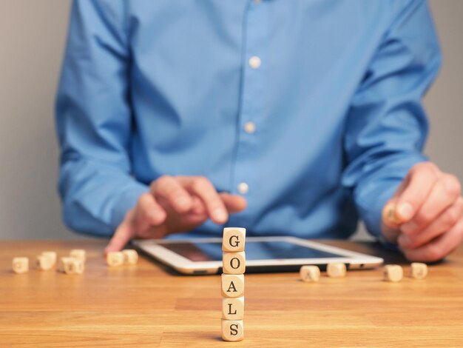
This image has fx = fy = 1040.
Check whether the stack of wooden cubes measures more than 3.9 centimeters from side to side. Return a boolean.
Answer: False
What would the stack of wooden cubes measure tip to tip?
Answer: About 8.5 centimeters.
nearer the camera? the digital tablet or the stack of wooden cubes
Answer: The stack of wooden cubes.
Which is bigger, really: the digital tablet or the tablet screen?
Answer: The digital tablet.
